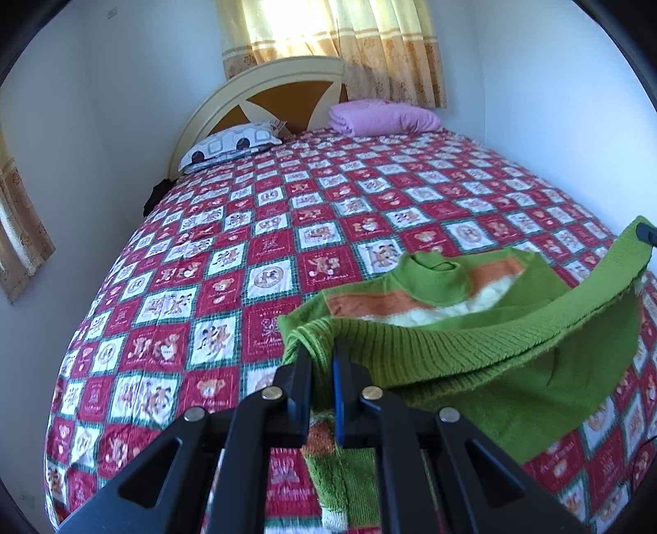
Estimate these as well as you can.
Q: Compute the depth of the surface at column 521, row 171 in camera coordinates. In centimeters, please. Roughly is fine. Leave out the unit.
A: 64
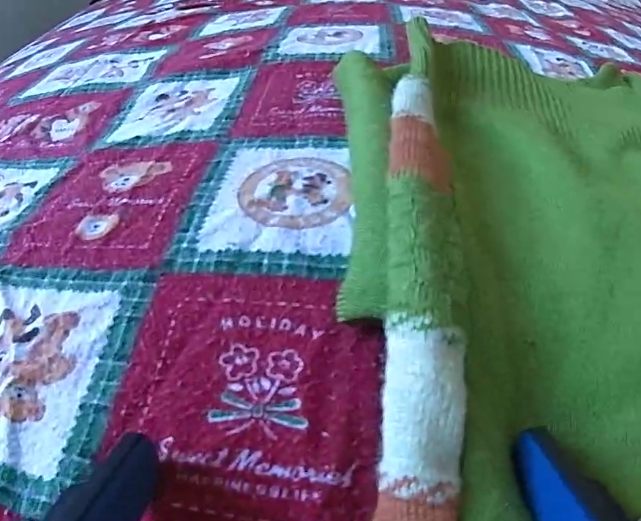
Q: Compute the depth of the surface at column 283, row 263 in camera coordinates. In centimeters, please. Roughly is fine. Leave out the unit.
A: 16
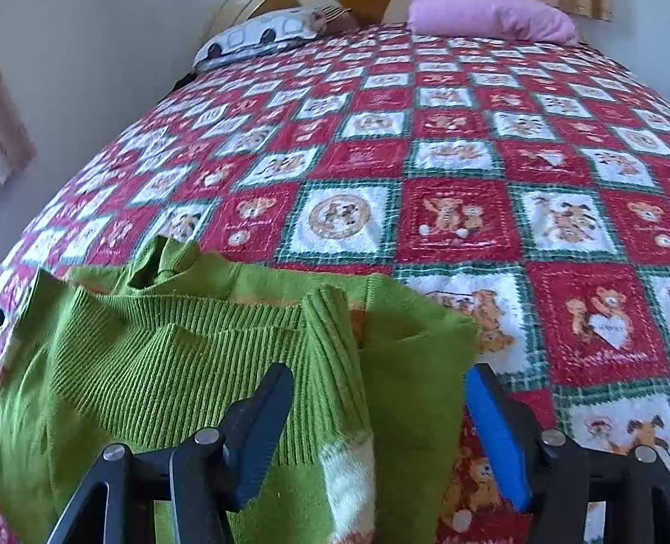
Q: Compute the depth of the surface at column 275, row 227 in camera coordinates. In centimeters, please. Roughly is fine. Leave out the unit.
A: 28
